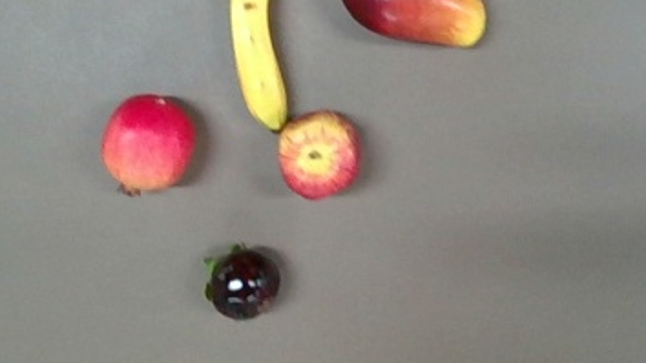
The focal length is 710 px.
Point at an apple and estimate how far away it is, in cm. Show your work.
Position in the image: (318, 143)
Opposite edges: (320, 112), (320, 197)
Apparent size = 197 - 112 = 85 px
Actual size ~ 6.9 cm
Distance = focal length * actual size / apparent size = 710 * 6.9 / 85 = 57.6 cm
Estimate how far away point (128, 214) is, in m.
0.641
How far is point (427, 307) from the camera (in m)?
0.636
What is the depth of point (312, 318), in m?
0.642
